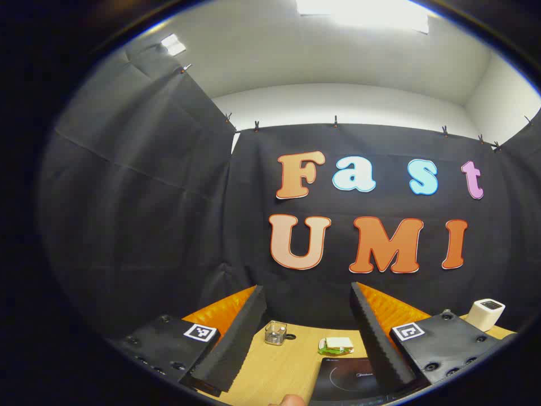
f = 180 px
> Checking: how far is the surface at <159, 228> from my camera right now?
Around 61.7 centimeters.
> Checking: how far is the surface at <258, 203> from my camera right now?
Around 105.3 centimeters.
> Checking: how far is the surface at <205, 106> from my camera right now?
Around 85.9 centimeters.
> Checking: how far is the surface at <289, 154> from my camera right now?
Around 108.8 centimeters.
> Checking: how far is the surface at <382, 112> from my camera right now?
Around 135.8 centimeters.
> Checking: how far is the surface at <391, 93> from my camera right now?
Around 141.2 centimeters.
